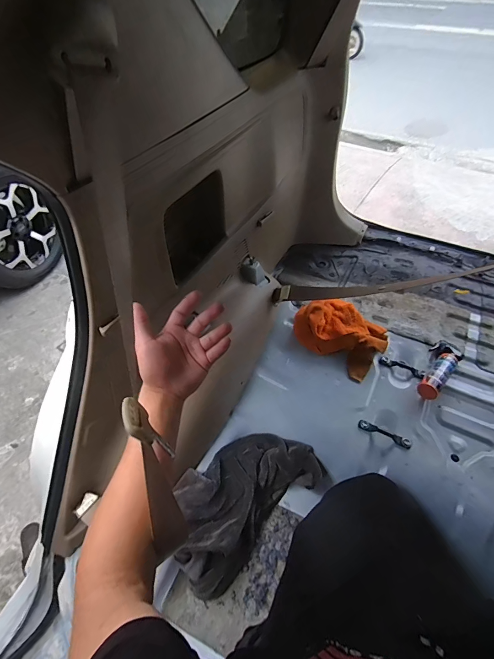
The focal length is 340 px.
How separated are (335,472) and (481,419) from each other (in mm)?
386

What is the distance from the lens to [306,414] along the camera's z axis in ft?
2.86

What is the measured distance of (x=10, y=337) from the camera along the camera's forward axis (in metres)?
1.92

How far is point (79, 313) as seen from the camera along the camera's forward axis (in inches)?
21.81

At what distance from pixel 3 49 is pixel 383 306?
3.380ft

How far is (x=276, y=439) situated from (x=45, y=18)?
814 mm

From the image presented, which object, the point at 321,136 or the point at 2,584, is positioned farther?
the point at 2,584

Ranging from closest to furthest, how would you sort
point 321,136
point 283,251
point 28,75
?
point 28,75 → point 321,136 → point 283,251

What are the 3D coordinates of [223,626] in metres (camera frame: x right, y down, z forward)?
(-0.047, 0.596, 0.689)

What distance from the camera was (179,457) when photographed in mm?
749

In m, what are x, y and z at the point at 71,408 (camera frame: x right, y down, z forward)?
(-0.316, 0.142, 0.618)

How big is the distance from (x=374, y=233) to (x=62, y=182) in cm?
112.6

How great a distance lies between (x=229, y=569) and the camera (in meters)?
0.70

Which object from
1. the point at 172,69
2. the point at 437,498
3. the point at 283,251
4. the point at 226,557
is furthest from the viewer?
the point at 283,251

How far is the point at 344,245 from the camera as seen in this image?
1276 mm

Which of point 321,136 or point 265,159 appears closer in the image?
point 265,159

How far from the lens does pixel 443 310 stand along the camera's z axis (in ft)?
3.46

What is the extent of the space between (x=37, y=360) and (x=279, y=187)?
5.046ft

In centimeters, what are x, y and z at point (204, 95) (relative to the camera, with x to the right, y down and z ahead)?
(-7.2, -40.0, 58.6)

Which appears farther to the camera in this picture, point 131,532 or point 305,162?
point 305,162

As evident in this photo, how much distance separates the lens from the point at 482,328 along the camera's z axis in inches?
39.75

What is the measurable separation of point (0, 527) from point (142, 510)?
1406mm

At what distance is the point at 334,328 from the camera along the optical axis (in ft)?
3.14
